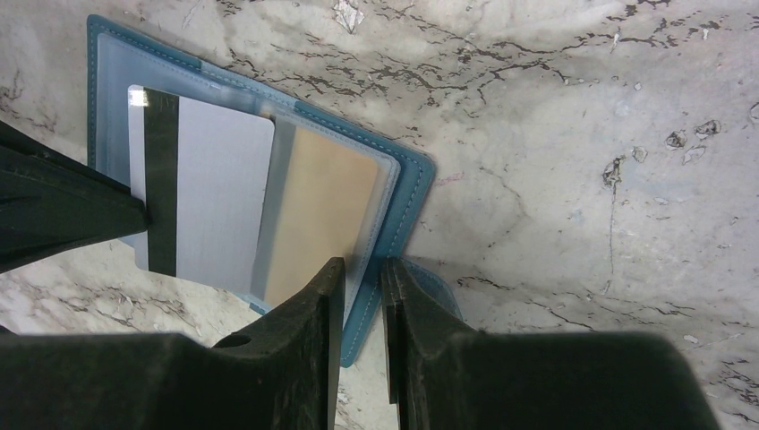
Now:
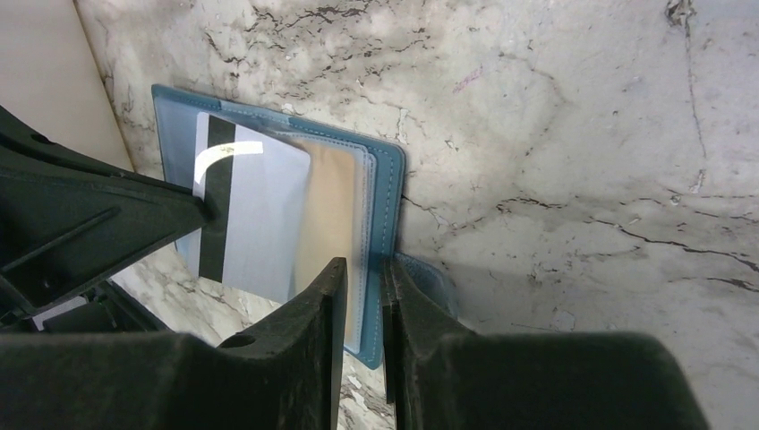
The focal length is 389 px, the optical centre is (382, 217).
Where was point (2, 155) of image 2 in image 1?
out of view
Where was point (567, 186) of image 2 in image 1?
[517, 275]
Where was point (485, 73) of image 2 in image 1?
[465, 178]
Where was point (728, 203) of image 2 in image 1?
[621, 304]
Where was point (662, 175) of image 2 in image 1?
[584, 279]
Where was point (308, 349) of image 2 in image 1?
on the gripper
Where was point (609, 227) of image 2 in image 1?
[542, 309]
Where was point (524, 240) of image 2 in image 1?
[476, 309]
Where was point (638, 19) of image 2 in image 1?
[585, 173]
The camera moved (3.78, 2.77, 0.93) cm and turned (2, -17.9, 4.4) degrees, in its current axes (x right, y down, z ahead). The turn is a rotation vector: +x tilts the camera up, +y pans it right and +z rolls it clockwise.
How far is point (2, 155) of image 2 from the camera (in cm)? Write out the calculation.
Same point in image 1: out of view, so can't triangulate
Estimated depth: about 15.2 cm
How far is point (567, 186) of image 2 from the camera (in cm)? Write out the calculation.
Same point in image 1: (517, 275)
Lens distortion: small
With the camera's turn undone = (517, 275) rotated by (-2, 17.9, -4.4) degrees = (683, 283)
Parallax in x = 683 - 567 = 116 px
Pixels from centre = 683 - 382 = 301 px
Depth = (focal length * move right - pixels from centre * move ahead) / parallax = (389 * 3.78 - 301 * 0.93) / 116 = (1470.42 - 279.93) / 116 = 1190.49 / 116 = 10.3 cm
